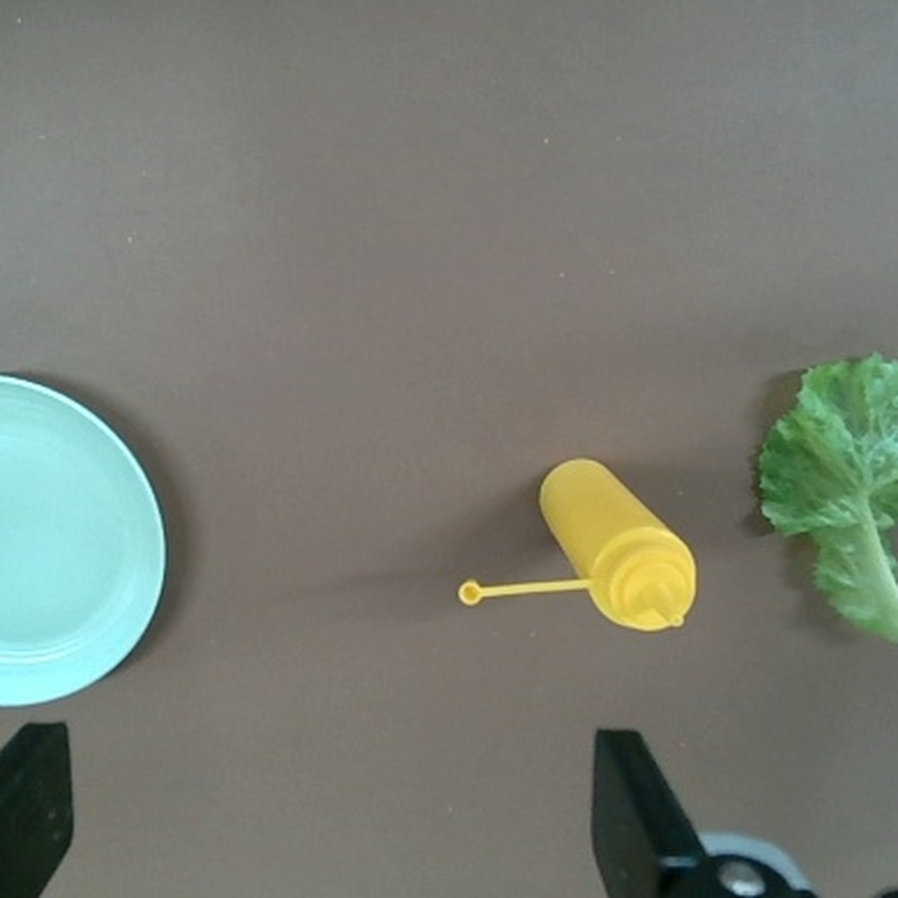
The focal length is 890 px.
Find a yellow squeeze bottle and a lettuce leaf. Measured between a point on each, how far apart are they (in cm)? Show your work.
Yellow squeeze bottle: pixel (636, 569), depth ≈ 38.5 cm
Lettuce leaf: pixel (857, 457), depth ≈ 50.7 cm
Difference across the image ≈ 16.6 cm
Depth difference = 50.7 − 38.5 = 12.2 cm
Distance = √(difference across the image² + depth difference²) = √(16.6² + 12.2²) = 20.6 cm
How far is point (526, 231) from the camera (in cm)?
50.1
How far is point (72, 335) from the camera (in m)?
0.510
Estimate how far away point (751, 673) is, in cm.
55.7
